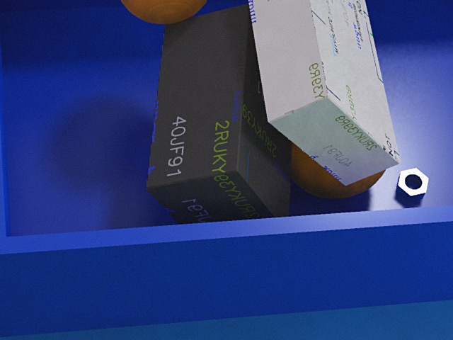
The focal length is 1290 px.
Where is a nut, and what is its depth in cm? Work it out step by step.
Location: (414, 178)
Edge pixels: (408, 201), (415, 168)
Span in the image = √((415 - 408)² + (201 - 168)²) = 34 px
Real span ≈ 2.4 cm
Distance from the camera = focal length × real span / span in the image = 1290 × 2.4 / 34 = 91.1 cm
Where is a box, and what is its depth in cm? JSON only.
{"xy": [216, 126], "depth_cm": 76.9}
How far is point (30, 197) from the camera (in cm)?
86.4
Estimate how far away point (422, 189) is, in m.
0.88
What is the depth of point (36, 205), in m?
0.86
